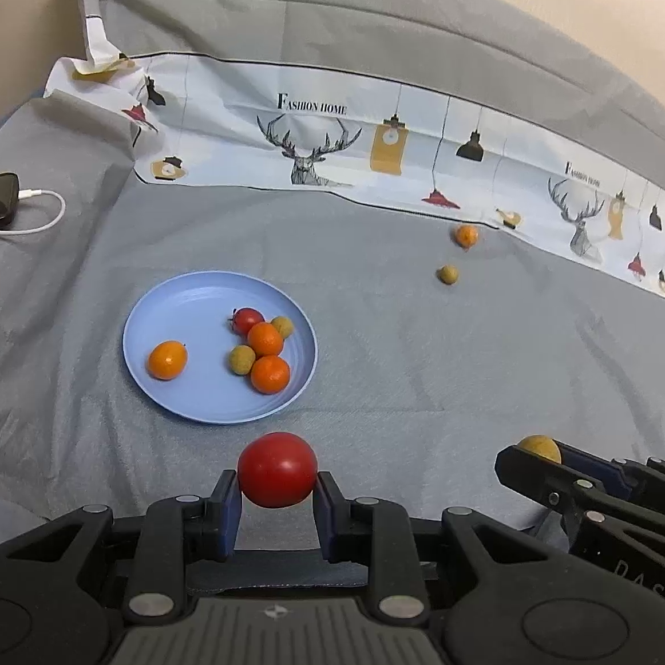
- Would making a life-size cutout of the blue plate seen at (187, 309) as large as the orange seen at (270, 373) really is require scaling it down?
- Yes.
- For someone facing the lens head-on, which arm, right or left, could reach the blue plate seen at (187, 309) without crossing their body?
- Right.
